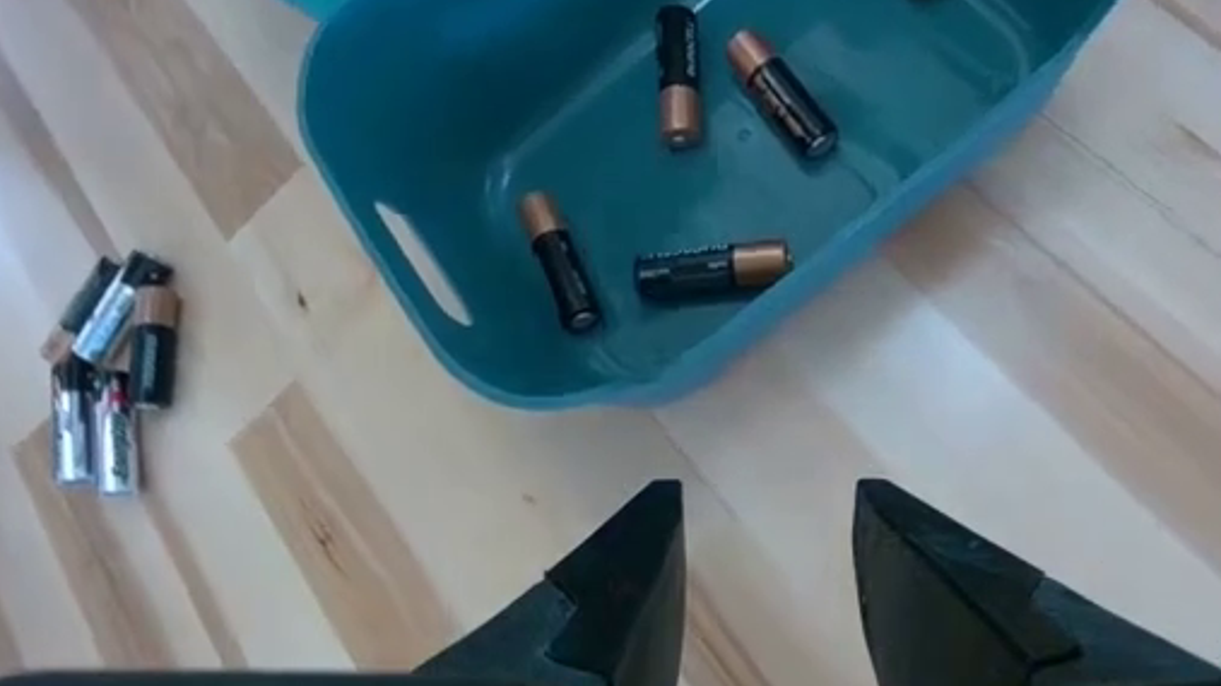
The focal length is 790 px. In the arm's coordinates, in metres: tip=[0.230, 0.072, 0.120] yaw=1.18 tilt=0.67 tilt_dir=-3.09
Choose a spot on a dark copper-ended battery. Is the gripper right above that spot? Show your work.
Dark copper-ended battery: pixel (675, 51)
Spot straight below the gripper: (864, 547)
Offset right in the image ≈ -0.053 m
Offset up in the image ≈ 0.164 m
Image right, in the arm's axes = (cos(yaw), sin(yaw)) = (cos(1.18), sin(1.18)) = (0.381, 0.925)
Image up, in the arm's axes = (-sin(yaw), cos(yaw)) = (-0.925, 0.381)
Move = offset right × image right + offset up × image up = -0.053 × (0.381, 0.925) + 0.164 × (-0.925, 0.381) = (-0.172, 0.013) m
Goal = tip + move = (0.230, 0.072) + (-0.172, 0.013) = (0.058, 0.085) m
Distance to move = √((-0.172)² + 0.013²) = 0.172 m
Lined up (within 0.02 m)? 0.172 ≥ 0.02, so no
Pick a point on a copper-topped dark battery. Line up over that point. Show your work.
Copper-topped dark battery: pixel (783, 99)
Spot straight below the gripper: (864, 547)
Offset right in the image ≈ -0.017 m
Offset up in the image ≈ 0.140 m
Image right, in the arm's axes = (cos(yaw), sin(yaw)) = (cos(1.18), sin(1.18)) = (0.381, 0.925)
Image up, in the arm's axes = (-sin(yaw), cos(yaw)) = (-0.925, 0.381)
Move = offset right × image right + offset up × image up = -0.017 × (0.381, 0.925) + 0.140 × (-0.925, 0.381) = (-0.136, 0.038) m
Goal = tip + move = (0.230, 0.072) + (-0.136, 0.038) = (0.094, 0.110) m
Distance to move = √((-0.136)² + 0.038²) = 0.141 m
Lined up already (within 0.02 m)? 0.141 ≥ 0.02, so no
